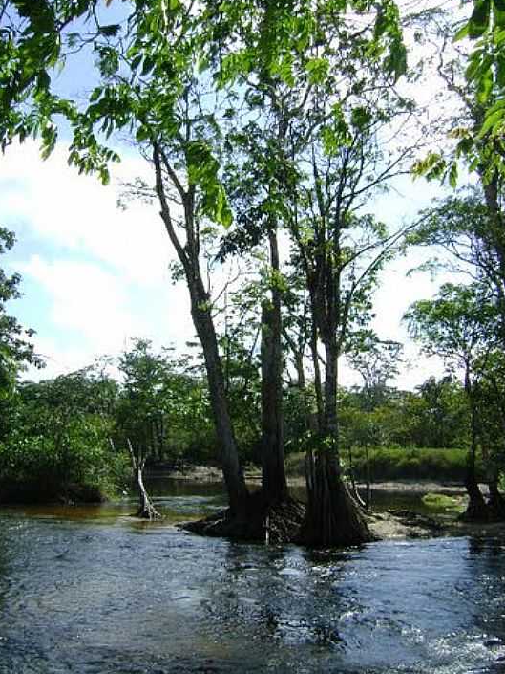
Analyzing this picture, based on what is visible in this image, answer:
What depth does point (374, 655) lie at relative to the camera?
6463mm

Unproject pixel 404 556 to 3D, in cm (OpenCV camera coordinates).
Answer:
(307, 444, 1348)

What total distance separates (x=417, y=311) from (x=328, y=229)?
306 inches

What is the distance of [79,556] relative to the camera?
13.0m

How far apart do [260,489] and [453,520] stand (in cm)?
799

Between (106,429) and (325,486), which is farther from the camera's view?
(106,429)

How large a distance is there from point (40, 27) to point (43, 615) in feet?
23.7

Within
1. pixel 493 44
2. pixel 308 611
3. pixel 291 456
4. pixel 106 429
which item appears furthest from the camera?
pixel 291 456

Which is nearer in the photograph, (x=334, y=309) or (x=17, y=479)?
(x=334, y=309)

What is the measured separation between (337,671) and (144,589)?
4.64m

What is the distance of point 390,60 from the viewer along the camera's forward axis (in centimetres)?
328

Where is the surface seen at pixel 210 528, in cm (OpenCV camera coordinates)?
(-113, 513, 1795)

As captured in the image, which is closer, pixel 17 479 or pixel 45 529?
pixel 45 529

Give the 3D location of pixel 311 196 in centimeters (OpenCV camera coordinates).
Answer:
(150, -356, 1689)

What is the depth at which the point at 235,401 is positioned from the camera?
873 inches

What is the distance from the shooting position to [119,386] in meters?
68.0

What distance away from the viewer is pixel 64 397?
40595 mm

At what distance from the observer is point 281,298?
20.9 metres

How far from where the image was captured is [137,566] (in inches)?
475

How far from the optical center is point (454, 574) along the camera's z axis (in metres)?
11.3

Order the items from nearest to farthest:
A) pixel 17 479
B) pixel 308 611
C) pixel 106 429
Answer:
1. pixel 308 611
2. pixel 17 479
3. pixel 106 429

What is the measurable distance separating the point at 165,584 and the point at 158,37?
857 cm

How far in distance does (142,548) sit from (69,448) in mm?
14079
